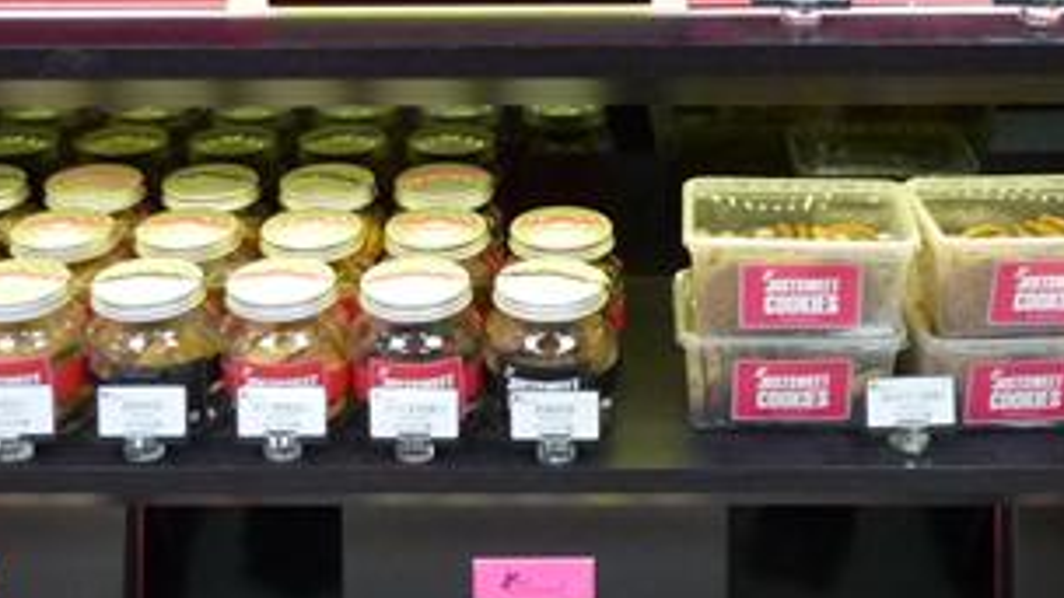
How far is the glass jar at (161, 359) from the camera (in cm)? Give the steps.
Opposite edges: (147, 257), (158, 459)
Actual size ≈ 15.2 cm
Apparent size = √((158 − 147)² + (459 − 257)²) = 202 px
Focal length ≈ 1620 px
Distance from the camera = focal length × actual size / apparent size = 1620 × 15.2 / 202 = 121.9 cm
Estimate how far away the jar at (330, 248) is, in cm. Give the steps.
Opposite edges: (258, 249), (373, 249)
Actual size ≈ 9.3 cm
Apparent size = 373 − 258 = 115 px
Distance from the camera = focal length × actual size / apparent size = 1620 × 9.3 / 115 = 131.0 cm
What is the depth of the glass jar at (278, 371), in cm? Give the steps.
Opposite edges: (287, 258), (285, 460)
Actual size ≈ 15.2 cm
Apparent size = √((287 − 285)² + (460 − 258)²) = 202 px
Distance from the camera = focal length × actual size / apparent size = 1620 × 15.2 / 202 = 121.9 cm
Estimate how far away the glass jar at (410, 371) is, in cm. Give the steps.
Opposite edges: (418, 256), (418, 462)
Actual size ≈ 15.5 cm
Apparent size = 462 − 256 = 206 px
Distance from the camera = focal length × actual size / apparent size = 1620 × 15.5 / 206 = 121.9 cm
